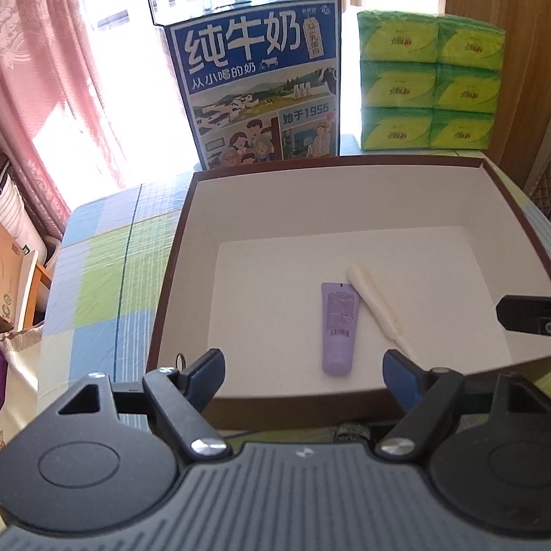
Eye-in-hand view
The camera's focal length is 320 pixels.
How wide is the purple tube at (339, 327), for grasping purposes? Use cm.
3.4 centimetres

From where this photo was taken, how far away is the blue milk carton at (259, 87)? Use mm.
350 millimetres

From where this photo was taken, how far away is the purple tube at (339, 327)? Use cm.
31.4 centimetres

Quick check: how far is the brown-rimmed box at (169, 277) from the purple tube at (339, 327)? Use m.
0.167 metres

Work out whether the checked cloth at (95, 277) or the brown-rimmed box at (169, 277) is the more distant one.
the checked cloth

